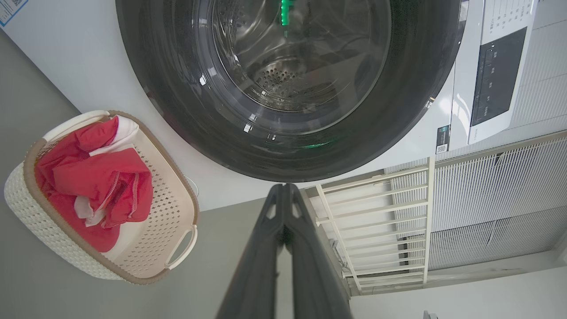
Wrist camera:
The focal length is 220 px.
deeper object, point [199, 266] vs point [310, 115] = Point [199, 266].
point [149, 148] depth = 43.3 centimeters.
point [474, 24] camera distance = 28.2 centimeters.
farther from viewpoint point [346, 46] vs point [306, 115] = Point [306, 115].
